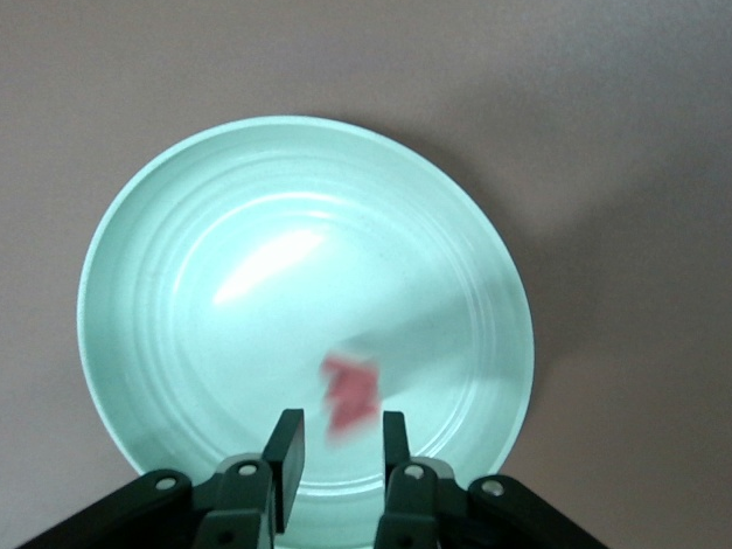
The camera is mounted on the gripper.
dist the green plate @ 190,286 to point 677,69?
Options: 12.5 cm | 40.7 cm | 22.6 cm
22.6 cm
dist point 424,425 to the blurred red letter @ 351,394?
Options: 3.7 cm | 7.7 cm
3.7 cm
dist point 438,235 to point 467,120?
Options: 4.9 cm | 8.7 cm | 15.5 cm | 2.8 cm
4.9 cm
